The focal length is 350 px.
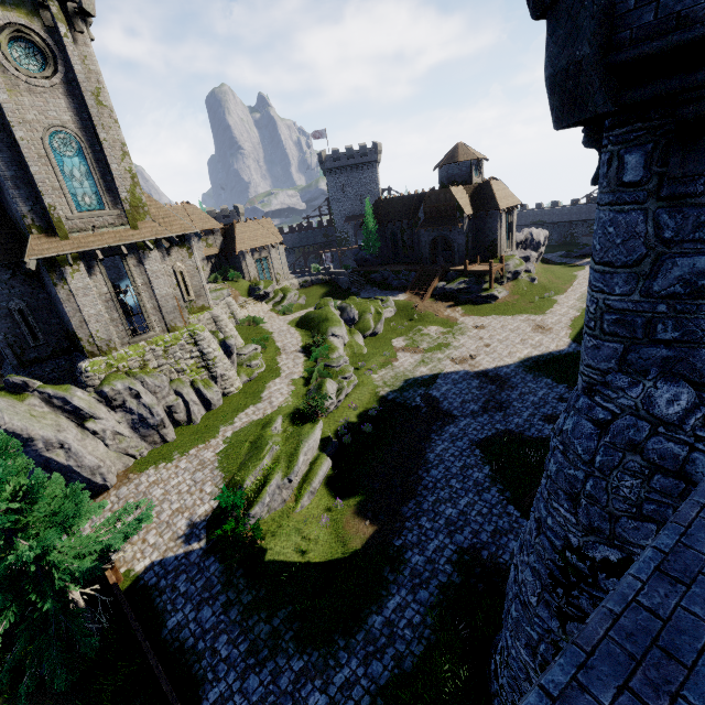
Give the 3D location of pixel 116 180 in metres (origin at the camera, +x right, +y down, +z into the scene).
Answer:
(-12.71, -9.28, 18.97)

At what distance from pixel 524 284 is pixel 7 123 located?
44.7 m

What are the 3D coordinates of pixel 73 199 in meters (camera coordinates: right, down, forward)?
(-14.42, -7.88, 18.20)

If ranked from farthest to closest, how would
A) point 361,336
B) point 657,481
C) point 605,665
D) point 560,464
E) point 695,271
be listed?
point 361,336 > point 560,464 > point 657,481 > point 695,271 > point 605,665

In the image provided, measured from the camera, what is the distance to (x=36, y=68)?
16.7 metres

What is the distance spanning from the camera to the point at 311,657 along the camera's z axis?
1157cm

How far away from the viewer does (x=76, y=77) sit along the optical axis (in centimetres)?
1719

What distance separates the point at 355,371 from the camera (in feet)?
94.2

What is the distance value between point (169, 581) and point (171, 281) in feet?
53.8

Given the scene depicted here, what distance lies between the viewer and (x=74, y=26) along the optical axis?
17.1m

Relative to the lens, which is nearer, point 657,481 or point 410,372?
point 657,481

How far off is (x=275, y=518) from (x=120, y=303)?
55.4ft

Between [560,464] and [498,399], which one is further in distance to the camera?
[498,399]

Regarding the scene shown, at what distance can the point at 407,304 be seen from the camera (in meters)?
41.1

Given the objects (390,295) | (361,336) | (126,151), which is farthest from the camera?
(390,295)

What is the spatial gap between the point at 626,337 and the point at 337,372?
851 inches

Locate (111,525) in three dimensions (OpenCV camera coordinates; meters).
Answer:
(-8.65, 6.24, 12.67)

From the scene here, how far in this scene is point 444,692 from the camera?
10320mm

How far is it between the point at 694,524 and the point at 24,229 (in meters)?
25.0

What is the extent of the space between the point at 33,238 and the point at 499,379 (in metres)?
28.6

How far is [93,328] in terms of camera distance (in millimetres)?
19422

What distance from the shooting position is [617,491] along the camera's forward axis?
5.46 meters

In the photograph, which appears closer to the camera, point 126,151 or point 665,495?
point 665,495
